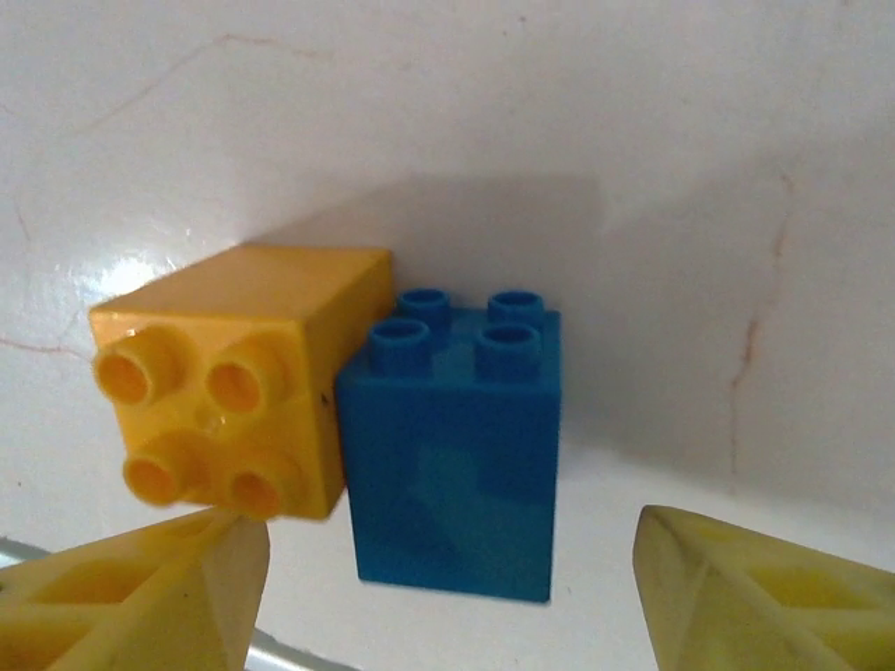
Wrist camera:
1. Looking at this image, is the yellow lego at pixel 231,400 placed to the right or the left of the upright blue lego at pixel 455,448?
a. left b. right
a
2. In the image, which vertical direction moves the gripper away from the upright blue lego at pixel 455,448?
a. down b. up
a
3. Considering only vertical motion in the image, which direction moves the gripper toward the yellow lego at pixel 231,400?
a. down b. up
b
